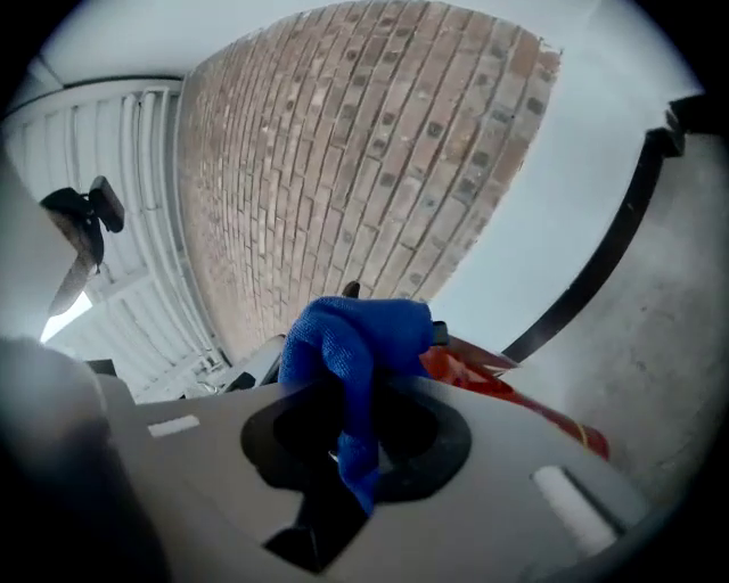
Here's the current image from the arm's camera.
> What's the camera's distance to point [263, 141]? Roughly is fine.
461 millimeters
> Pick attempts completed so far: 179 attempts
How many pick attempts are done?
179 attempts
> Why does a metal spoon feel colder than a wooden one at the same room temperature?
Metal conducts heat away from your hand faster than wood does.
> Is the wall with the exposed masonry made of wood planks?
No, it's brick.
> Calculate the distance from point [340, 159] to the blue cloth at [358, 338]. Roughly is fine.
490 millimeters
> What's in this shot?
A fisheye wrist view of a blue cloth at the gripper, with a brick wall, a white slatted ceiling, a grey floor and a shiny red object in the background.
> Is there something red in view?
Yes, there's a shiny red object on the right side.
